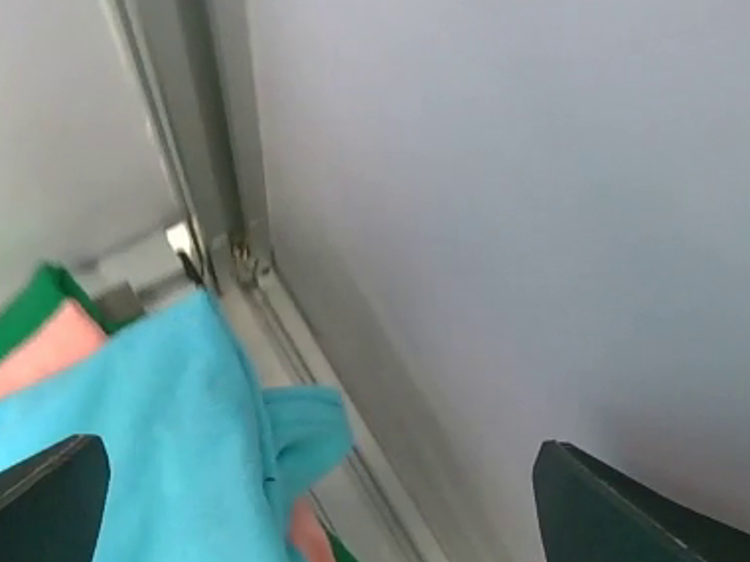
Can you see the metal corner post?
Yes.
